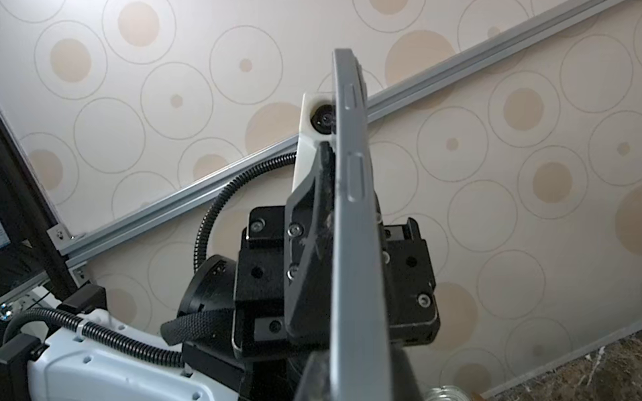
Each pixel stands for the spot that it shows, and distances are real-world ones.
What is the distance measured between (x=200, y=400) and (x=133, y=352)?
6.9 centimetres

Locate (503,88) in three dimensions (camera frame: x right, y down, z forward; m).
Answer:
(0.262, -0.149, 0.606)

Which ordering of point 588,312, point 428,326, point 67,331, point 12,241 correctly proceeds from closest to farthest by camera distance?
point 428,326, point 67,331, point 588,312, point 12,241

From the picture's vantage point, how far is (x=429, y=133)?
634 millimetres

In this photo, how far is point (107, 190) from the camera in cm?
70.4

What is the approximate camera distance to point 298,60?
62.2 centimetres

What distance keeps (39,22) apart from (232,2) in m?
0.274

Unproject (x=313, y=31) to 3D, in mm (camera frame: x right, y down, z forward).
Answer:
(-9, -224, 609)

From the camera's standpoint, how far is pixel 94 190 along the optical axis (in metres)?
0.705

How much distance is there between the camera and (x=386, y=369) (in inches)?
3.15

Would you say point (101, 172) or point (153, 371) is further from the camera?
point (101, 172)

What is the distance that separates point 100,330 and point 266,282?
214 millimetres

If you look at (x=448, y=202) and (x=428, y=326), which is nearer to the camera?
(x=428, y=326)

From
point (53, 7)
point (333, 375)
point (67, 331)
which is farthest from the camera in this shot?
point (53, 7)

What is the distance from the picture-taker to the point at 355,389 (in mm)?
78

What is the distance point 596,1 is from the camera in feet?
1.774

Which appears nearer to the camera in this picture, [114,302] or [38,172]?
[38,172]

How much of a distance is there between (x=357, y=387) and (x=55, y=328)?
1.336 ft

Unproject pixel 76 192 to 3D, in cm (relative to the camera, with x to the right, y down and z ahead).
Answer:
(-35.7, -1.7, 70.9)

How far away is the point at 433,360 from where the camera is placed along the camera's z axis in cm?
73.4

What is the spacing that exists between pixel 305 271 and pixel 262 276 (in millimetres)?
49

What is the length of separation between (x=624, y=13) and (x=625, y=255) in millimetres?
335

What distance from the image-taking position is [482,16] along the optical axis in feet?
1.902
